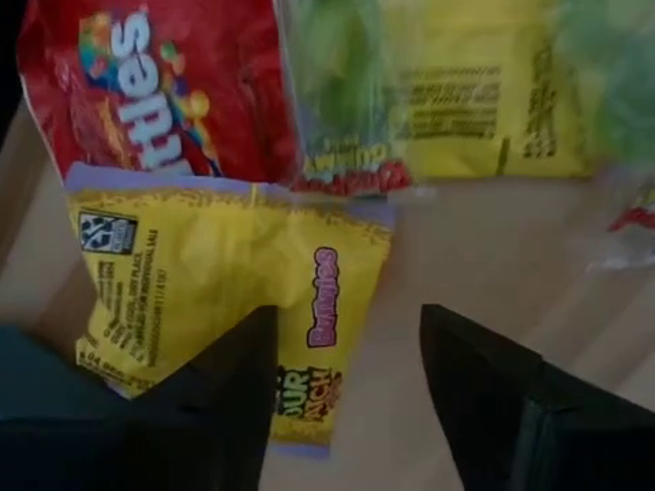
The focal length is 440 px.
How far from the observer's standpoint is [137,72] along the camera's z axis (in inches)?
4.06

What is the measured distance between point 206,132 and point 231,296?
0.040 metres

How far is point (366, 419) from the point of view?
0.125 metres

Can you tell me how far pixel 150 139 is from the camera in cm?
10.8

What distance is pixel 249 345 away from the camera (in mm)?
81

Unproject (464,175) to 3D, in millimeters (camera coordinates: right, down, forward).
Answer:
(32, -17, 106)

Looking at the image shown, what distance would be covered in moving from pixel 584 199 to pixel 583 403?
0.060 metres

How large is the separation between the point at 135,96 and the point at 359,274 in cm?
6.9

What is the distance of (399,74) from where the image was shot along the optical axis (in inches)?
3.85

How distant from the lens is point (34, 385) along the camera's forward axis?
0.113 m

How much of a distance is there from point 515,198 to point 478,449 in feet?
0.193

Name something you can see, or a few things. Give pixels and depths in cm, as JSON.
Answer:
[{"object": "red packet", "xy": [157, 74], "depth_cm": 10.2}, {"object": "yellow packet", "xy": [206, 266], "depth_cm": 9.9}]

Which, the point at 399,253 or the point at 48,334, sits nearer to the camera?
the point at 399,253

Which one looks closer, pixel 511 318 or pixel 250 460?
pixel 250 460

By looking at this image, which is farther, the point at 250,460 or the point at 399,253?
the point at 399,253

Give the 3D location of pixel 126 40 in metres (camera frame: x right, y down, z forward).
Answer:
(-0.048, -0.049, 0.102)

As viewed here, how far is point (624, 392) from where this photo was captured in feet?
0.370

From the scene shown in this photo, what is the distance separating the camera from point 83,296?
0.132 metres
